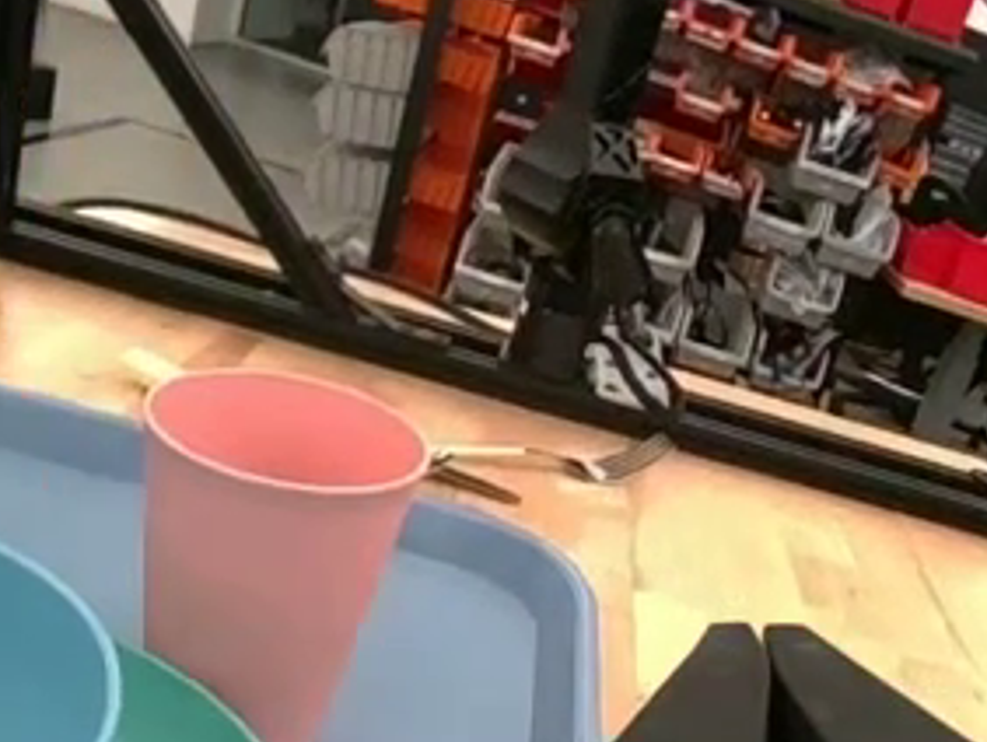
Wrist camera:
Prompt: Which direction, as seen by the camera, would carry the fork located at (617,467) toward the cup located at (281,621) rather than away from it: left or right?
Response: left

Prompt: If a caption for this image read 'the cup located at (281,621) is on the left, the fork located at (617,467) is on the right', would the caption contain an error?
Response: no

Prompt: If the cup located at (281,621) were put where the fork located at (617,467) is and the fork located at (617,467) where the cup located at (281,621) is, would the fork located at (617,467) be moving toward the camera?
Response: yes

Prompt: A list sorted from nearest to farthest from the camera puts the cup located at (281,621) before the fork located at (617,467). Is that order correct or wrong?
Response: correct

